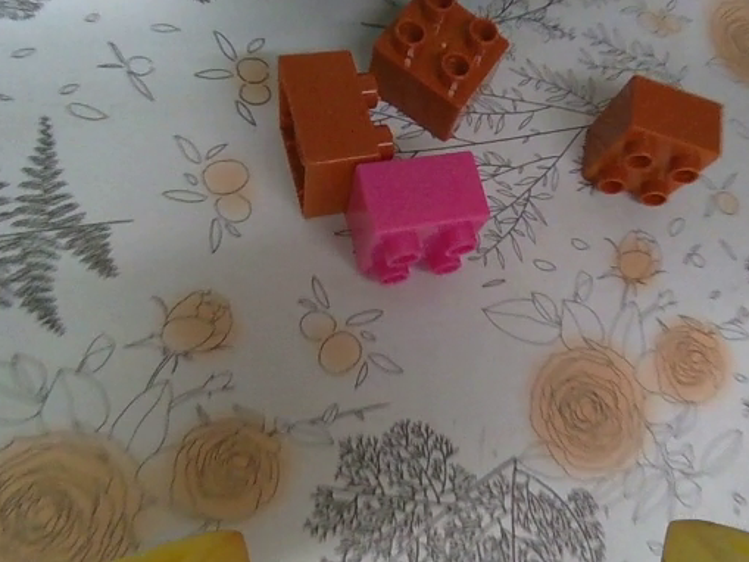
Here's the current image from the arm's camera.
Jaw opening for the orange brick at (x=654, y=139)? I need it in centimeters. 3.9
Ranking the orange brick at (x=654, y=139) and the pink brick at (x=418, y=211) by distance from the camera, which comes out farther? orange brick
